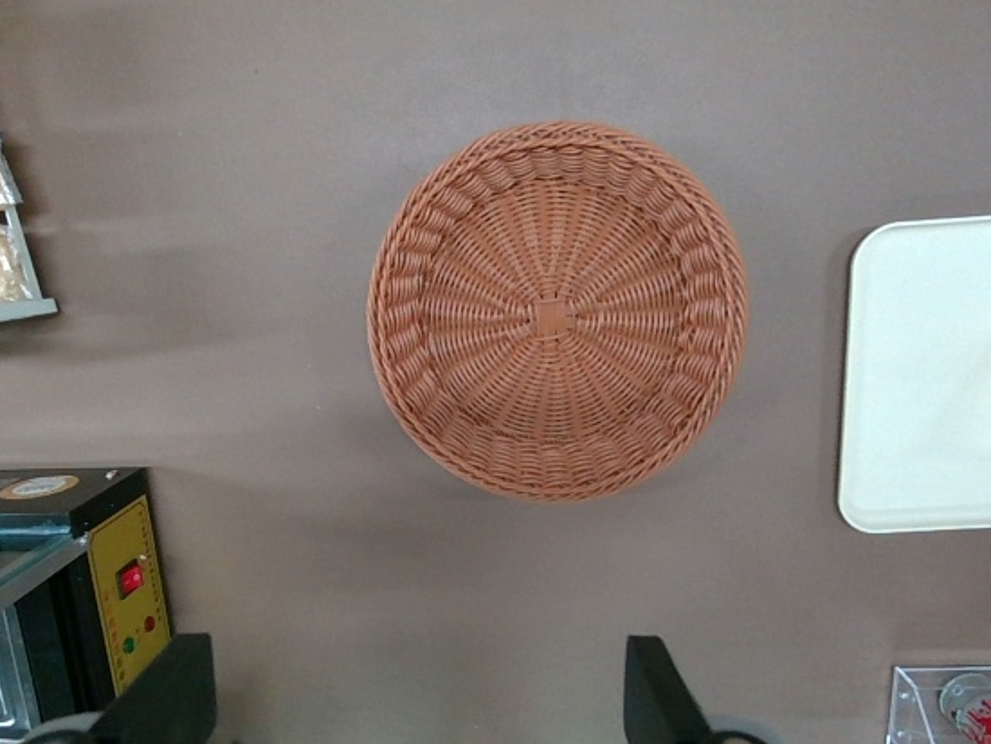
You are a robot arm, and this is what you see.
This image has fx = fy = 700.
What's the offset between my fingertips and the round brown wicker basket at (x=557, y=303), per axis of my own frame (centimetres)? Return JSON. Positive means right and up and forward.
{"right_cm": 8.1, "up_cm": 8.0, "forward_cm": 43.4}
